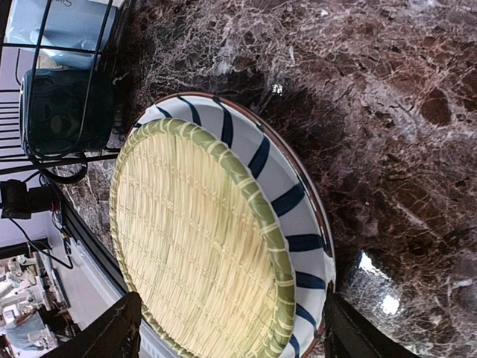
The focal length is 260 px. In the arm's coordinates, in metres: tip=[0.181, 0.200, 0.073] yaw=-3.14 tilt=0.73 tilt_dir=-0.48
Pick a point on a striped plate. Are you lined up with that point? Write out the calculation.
Striped plate: pixel (273, 164)
Spot straight below the gripper: (264, 285)
Gap right in the image ≈ -0.006 m, after correcting for the viewing angle (in raw pixels, the point is right of the landing spot)
Gap up in the image ≈ 0.055 m
Image right, in the arm's axes = (cos(yaw), sin(yaw)) = (cos(-3.14), sin(-3.14)) = (-1.000, -0.002)
Image up, in the arm's axes = (-sin(yaw), cos(yaw)) = (0.002, -1.000)
Move = gap right × image right + gap up × image up = -0.006 × (-1.000, -0.002) + 0.055 × (0.002, -1.000) = (0.006, -0.055) m
Goal = tip + move = (0.181, 0.200) + (0.006, -0.055) = (0.187, 0.145) m
Length of the move = √(0.006² + (-0.055)²) = 0.055 m
Lined up (within 0.02 m)? 0.055 ≥ 0.02, so no
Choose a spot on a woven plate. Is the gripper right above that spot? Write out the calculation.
Woven plate: pixel (199, 244)
Spot straight below the gripper: (264, 285)
Gap right in the image ≈ -0.053 m
Gap up in the image ≈ 0.005 m
Image right, in the arm's axes = (cos(yaw), sin(yaw)) = (cos(-3.14), sin(-3.14)) = (-1.000, -0.002)
Image up, in the arm's axes = (-sin(yaw), cos(yaw)) = (0.002, -1.000)
Move = gap right × image right + gap up × image up = -0.053 × (-1.000, -0.002) + 0.005 × (0.002, -1.000) = (0.053, -0.005) m
Goal = tip + move = (0.181, 0.200) + (0.053, -0.005) = (0.234, 0.195) m
Length of the move = √(0.053² + (-0.005)²) = 0.053 m
Lined up (within 0.02 m)? 0.053 ≥ 0.02, so no
